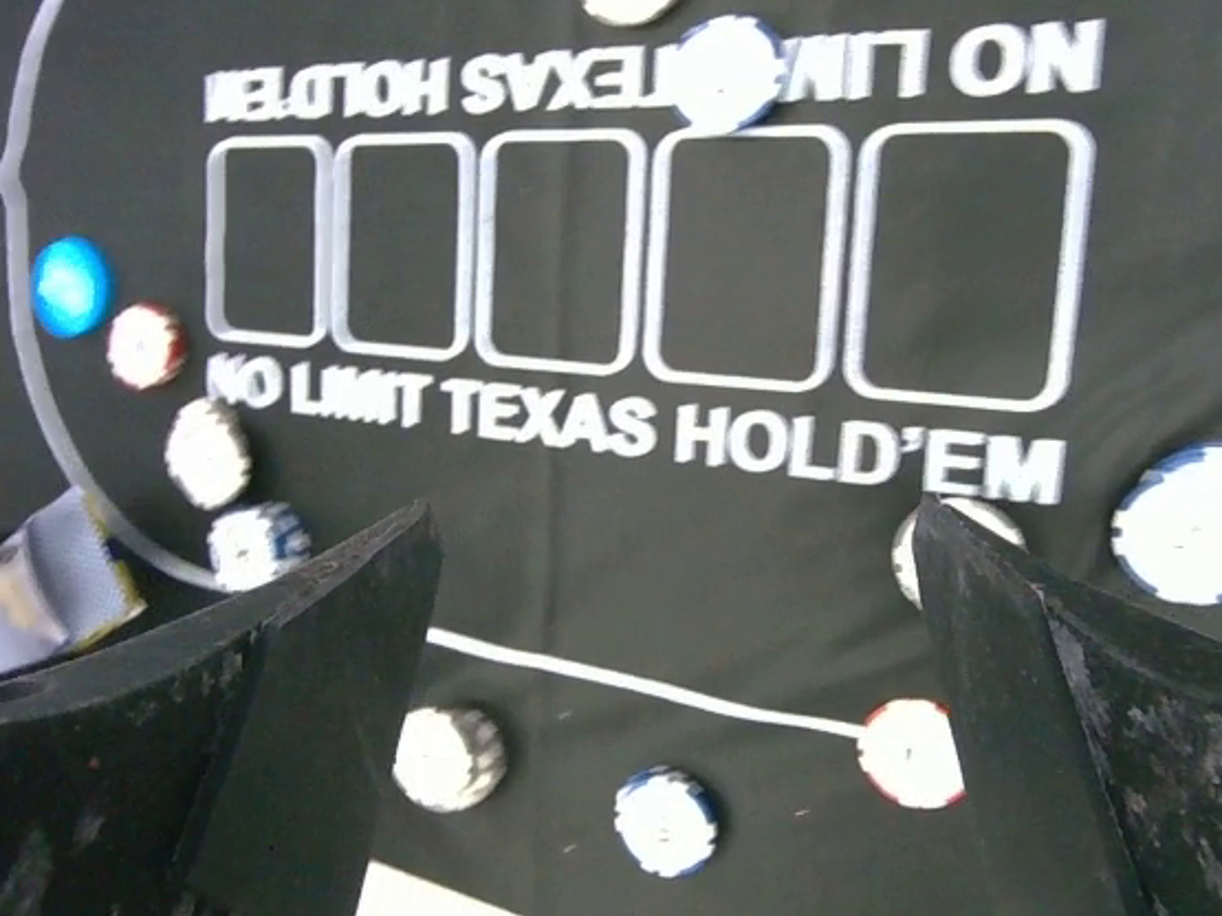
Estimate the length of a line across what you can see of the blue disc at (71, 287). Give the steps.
True size: about 5.2 cm
Opposite edges: (71, 238), (71, 337)
Apparent size = 337 - 238 = 99 px
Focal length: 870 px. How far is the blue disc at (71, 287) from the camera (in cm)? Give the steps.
Depth = focal length * true size / apparent size = 870 * 5.2 / 99 = 45.7 cm
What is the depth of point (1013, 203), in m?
0.283
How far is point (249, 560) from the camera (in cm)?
39.6
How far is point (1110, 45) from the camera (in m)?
0.269
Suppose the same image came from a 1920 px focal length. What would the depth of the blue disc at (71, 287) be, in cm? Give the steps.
Depth = focal length * true size / apparent size = 1920 * 5.2 / 99 = 100.8 cm
